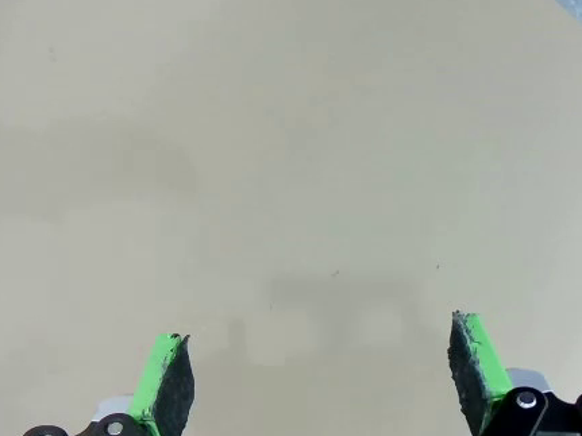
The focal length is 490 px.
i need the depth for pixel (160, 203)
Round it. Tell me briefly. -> 10 in from the camera.
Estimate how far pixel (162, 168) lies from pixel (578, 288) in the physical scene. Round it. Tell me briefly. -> Around 11 in.
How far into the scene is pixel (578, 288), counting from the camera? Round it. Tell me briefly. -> Somewhere near 11 in.
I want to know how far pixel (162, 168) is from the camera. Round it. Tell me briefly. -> Looks like 10 in.
